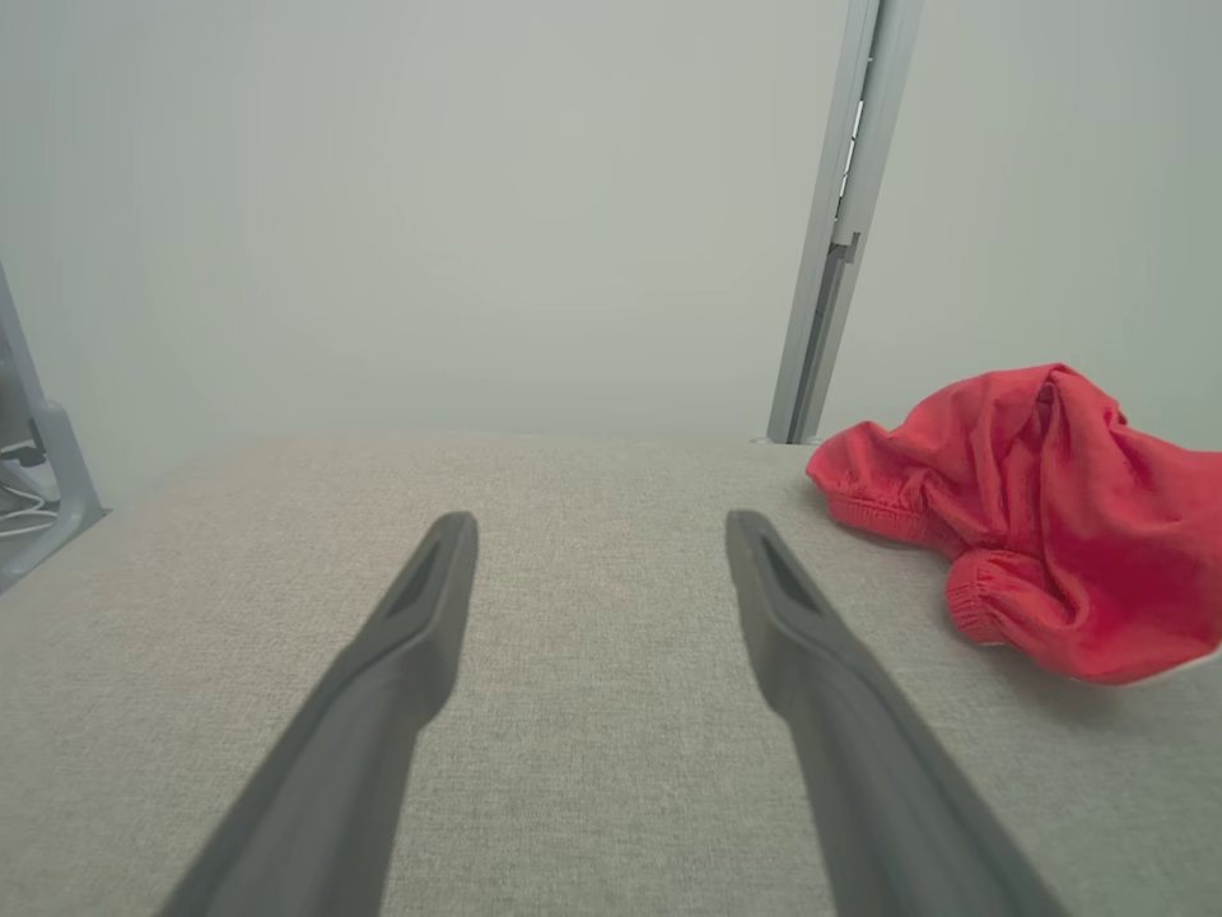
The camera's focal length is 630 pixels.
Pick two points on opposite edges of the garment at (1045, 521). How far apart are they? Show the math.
Actual size ≈ 12.4 cm
Edges: (995, 642), (1100, 391)
Size in the image = √((1100 - 995)² + (642 - 391)²) = 272 px
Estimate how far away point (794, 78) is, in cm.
64.5
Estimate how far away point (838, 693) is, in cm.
6.9
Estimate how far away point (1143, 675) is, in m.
0.221
